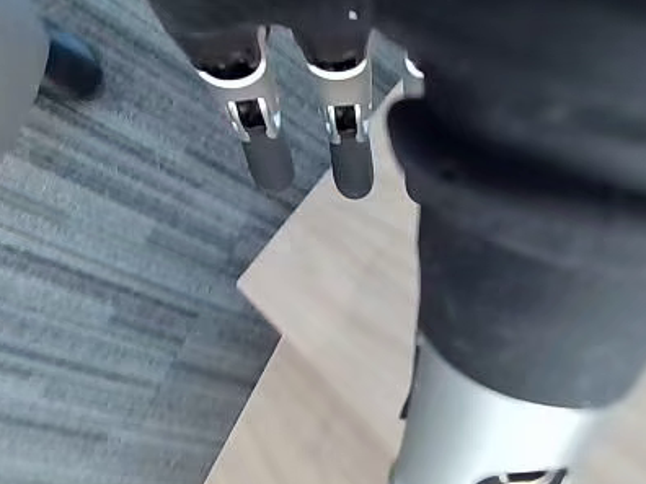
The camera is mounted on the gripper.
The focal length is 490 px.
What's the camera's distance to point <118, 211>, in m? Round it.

Maybe 0.62 meters.

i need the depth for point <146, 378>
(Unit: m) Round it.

That's 0.66 meters.

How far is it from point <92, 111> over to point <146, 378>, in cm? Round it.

Just about 32 centimeters.

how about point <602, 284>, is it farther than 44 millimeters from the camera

yes

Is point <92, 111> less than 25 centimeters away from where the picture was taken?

no

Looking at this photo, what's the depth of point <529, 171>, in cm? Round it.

It's roughly 6 centimeters from the lens.

